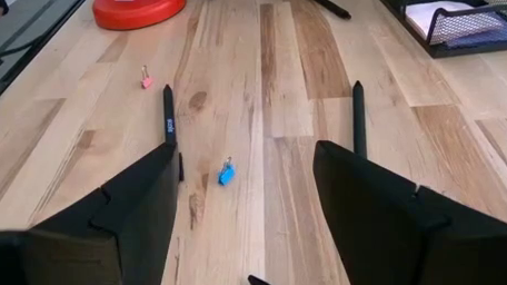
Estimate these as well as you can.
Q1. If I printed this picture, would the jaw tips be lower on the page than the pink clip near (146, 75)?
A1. Yes.

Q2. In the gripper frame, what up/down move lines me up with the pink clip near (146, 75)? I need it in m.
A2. The up/down offset of the pink clip near (146, 75) from the tool axis, in gripper coordinates, is 0.073 m down.

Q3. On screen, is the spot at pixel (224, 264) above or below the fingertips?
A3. In the image, the spot at pixel (224, 264) is below the fingertips.

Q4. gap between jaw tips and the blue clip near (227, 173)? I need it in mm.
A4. 185 mm.

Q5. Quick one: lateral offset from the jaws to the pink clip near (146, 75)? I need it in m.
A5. 0.099 m to the left to line up with the pink clip near (146, 75).

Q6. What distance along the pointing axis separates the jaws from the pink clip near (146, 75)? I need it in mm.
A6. Approx. 309 mm.

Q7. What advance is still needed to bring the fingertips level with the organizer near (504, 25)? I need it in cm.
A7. Roughly 28.4 cm ahead of the tips.

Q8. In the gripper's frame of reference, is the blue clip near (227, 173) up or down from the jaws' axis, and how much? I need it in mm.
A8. The up/down move of the end effector in its own frame that lines it up with the blue clip near (227, 173) is 106 mm down.

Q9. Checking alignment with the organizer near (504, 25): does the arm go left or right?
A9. Should be right.

